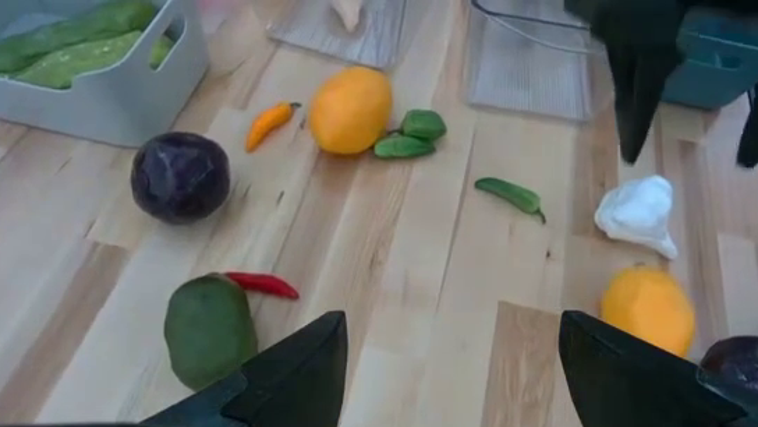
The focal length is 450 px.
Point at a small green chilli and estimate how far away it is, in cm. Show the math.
Location: (512, 193)
Edges: (483, 178), (540, 208)
Size in pixels = √((540 - 483)² + (208 - 178)²) = 64 px
Physical size ≈ 5.2 cm
Distance = focal length · physical size / size in pixels = 450 · 5.2 / 64 = 36.6 cm
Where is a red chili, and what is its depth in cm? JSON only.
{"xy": [264, 283], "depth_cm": 31.1}
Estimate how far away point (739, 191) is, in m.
0.405
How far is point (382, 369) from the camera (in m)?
0.300
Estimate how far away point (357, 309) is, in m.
0.318
